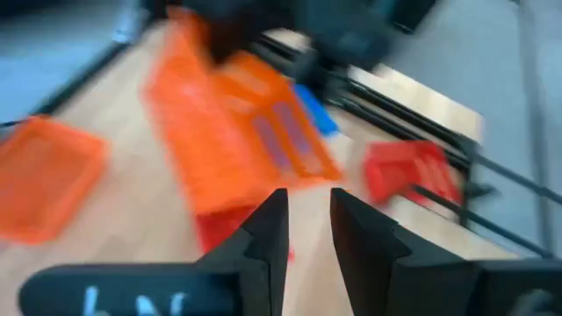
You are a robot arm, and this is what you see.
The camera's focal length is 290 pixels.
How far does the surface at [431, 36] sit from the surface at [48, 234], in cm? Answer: approx 266.7 cm
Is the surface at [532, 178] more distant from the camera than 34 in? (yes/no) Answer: Yes.
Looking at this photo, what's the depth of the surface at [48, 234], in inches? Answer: Its depth is about 13.6 in.
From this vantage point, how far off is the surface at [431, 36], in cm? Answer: Somewhere near 225.1 cm.
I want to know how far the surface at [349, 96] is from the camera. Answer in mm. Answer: About 609 mm.
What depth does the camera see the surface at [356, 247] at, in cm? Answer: I'd estimate 7.8 cm.
